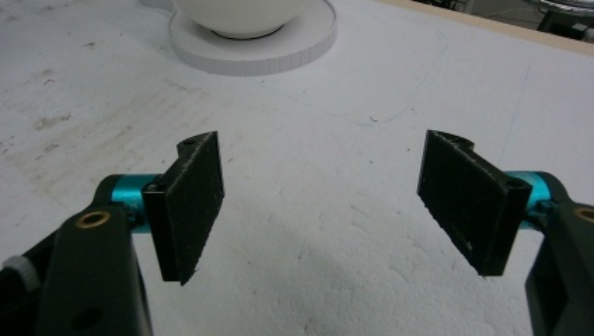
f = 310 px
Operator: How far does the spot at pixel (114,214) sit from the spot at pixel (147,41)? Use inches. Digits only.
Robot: 11.2
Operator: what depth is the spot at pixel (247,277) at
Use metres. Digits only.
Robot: 0.150
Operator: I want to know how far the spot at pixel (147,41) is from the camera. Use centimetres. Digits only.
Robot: 30.0
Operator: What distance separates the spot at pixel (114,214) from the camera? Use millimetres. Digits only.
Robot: 73
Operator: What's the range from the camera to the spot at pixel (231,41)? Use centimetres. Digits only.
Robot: 27.0
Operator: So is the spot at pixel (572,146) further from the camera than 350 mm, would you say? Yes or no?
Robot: no
